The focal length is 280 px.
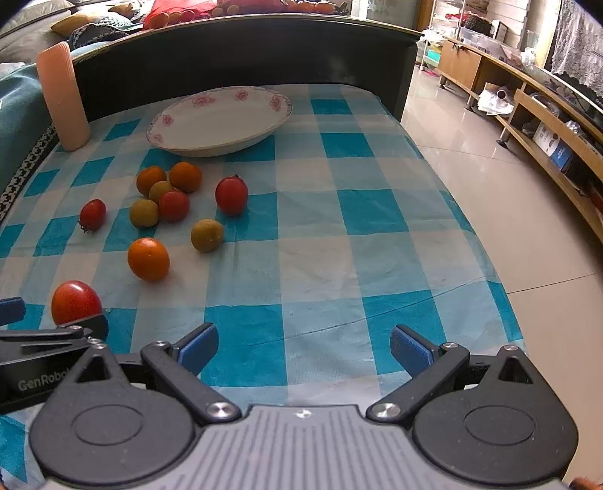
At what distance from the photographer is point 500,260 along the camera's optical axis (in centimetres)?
60.7

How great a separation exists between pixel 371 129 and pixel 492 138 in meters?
1.186

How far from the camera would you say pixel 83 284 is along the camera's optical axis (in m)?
0.161

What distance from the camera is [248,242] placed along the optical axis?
225mm

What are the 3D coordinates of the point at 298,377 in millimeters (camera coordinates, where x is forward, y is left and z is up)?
(165, 2, -71)

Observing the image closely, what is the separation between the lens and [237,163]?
11.33 inches

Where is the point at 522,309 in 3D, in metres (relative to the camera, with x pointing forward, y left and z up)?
(0.511, -0.528, -0.110)

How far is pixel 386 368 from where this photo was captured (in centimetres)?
16.8

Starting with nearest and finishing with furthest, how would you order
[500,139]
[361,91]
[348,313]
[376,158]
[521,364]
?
[521,364], [348,313], [376,158], [361,91], [500,139]

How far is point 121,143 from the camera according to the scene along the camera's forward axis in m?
0.325

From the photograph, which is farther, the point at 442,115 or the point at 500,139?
the point at 442,115

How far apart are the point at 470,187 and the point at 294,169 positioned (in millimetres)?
769

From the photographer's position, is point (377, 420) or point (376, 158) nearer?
point (377, 420)

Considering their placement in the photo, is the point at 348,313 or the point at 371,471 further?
the point at 348,313

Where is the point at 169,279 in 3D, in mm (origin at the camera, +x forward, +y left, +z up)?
(203, 103, -13)

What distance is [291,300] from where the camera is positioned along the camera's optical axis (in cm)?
19.6

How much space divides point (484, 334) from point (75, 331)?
0.870 ft

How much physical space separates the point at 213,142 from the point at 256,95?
0.114 m

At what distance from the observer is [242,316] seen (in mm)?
188

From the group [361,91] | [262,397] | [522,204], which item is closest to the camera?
[262,397]

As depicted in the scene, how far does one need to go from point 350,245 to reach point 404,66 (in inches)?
15.59

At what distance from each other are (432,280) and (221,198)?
0.185m

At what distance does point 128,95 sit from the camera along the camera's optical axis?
36.8cm
